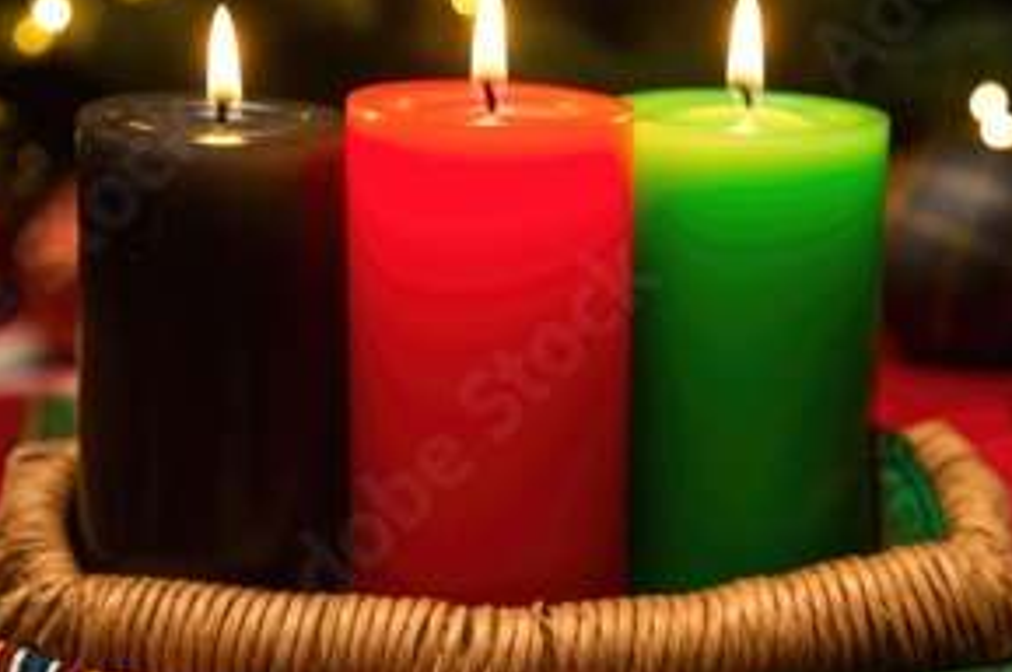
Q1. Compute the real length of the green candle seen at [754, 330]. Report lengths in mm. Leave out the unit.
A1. 131

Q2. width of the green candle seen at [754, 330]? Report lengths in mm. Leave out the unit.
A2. 63

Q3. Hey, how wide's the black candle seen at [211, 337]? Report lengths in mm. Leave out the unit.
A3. 68

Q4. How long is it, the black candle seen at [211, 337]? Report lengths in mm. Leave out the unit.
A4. 131

